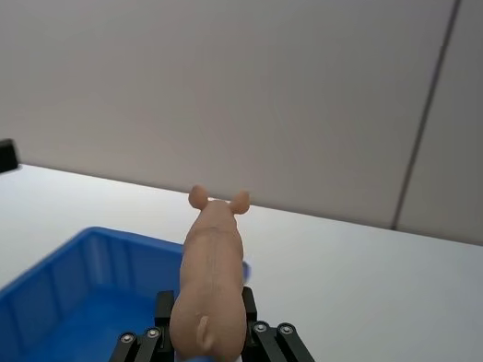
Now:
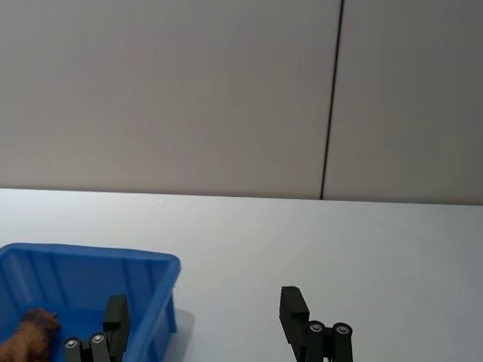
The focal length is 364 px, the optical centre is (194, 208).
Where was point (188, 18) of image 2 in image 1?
[281, 35]
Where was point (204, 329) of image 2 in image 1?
hidden
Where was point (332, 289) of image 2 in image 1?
[396, 322]
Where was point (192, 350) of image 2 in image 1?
hidden
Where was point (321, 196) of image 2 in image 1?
[393, 226]
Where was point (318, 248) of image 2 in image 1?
[385, 278]
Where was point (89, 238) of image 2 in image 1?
[158, 233]
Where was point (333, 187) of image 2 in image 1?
[408, 219]
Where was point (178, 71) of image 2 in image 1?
[264, 84]
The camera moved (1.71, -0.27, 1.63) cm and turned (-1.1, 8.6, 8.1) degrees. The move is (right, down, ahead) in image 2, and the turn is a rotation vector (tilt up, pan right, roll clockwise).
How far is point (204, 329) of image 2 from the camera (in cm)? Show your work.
In image 1: hidden, so can't triangulate
Depth by eye ≈ 33.8 cm
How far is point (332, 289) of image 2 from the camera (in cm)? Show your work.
In image 1: (396, 322)
Lens distortion: small
Without the rotation = (396, 322) rotated by (1.1, -8.6, -8.1) degrees = (341, 283)
Shift in x = 341 − 332 = 9 px, too small to triangulate
Depth by eye ≈ 37.2 cm
